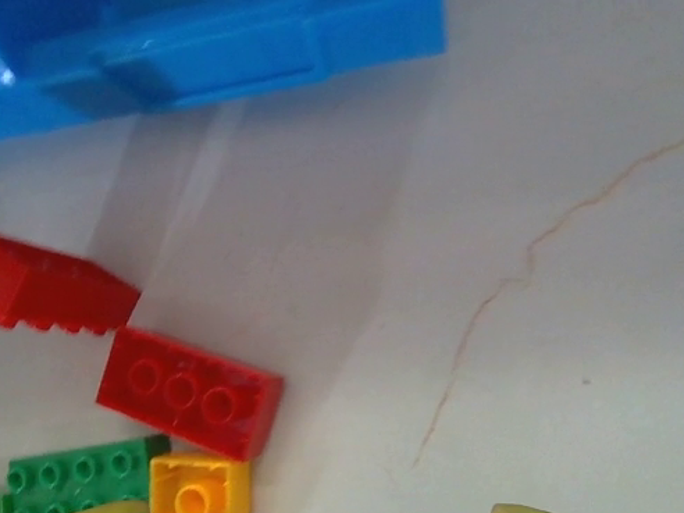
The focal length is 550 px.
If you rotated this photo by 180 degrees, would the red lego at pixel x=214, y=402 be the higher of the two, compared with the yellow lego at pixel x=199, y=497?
No.

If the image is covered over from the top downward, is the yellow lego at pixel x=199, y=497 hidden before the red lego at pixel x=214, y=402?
No.

